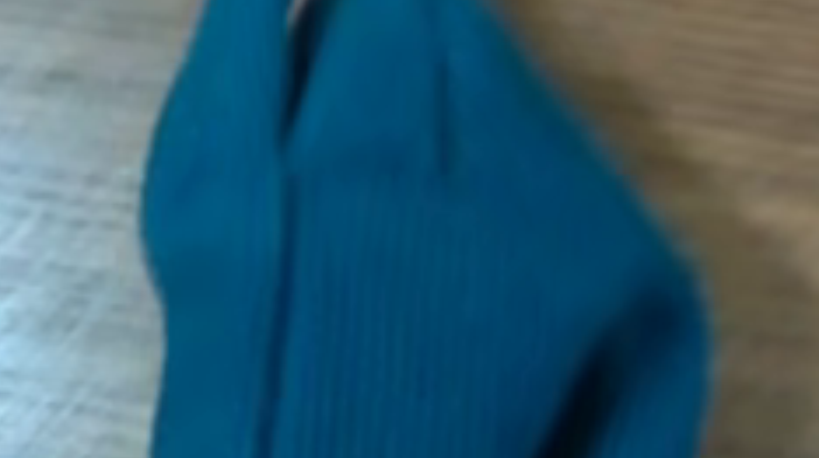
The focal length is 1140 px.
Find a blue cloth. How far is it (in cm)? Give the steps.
Pixel: (435, 312)
Endpoints: (155, 273), (694, 293)
Size in the image = √((694 − 155)² + (293 − 273)²) = 539 px
True size ≈ 4.8 cm
Depth = focal length × true size / size in the image = 1140 × 4.8 / 539 = 10.2 cm
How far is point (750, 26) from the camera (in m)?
0.118
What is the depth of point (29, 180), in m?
0.122
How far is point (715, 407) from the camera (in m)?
0.110
